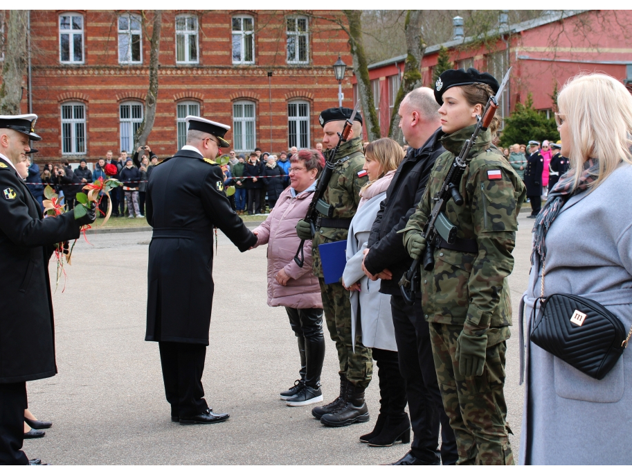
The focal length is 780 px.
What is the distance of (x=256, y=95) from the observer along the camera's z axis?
35.8 meters

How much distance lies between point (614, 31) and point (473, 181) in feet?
138

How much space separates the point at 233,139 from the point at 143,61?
5.23 metres

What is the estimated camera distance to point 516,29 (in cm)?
3889

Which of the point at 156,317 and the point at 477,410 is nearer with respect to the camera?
the point at 477,410

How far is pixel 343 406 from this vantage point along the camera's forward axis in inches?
198

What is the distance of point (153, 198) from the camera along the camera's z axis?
5.11m

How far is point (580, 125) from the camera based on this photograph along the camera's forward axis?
8.61ft

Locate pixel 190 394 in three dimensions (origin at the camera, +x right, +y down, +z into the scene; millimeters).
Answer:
(-794, 991, 4945)

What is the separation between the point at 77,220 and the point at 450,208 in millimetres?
2014

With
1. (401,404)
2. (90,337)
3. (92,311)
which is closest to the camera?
(401,404)

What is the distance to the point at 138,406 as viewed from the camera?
5291mm

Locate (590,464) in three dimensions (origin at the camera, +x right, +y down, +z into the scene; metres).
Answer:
(0.90, 0.75, 2.59)

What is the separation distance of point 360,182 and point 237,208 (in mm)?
18898

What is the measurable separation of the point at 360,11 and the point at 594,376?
23.9 metres

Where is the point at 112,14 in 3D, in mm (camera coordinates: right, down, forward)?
(-8792, -9629, 33864)

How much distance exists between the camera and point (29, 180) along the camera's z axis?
21.7 meters

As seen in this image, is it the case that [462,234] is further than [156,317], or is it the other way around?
[156,317]

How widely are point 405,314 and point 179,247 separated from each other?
1758 mm

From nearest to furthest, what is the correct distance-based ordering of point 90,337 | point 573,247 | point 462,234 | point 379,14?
point 573,247
point 462,234
point 90,337
point 379,14

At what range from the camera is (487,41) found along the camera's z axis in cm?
3006

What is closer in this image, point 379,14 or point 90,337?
point 90,337

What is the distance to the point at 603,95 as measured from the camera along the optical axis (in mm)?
2593
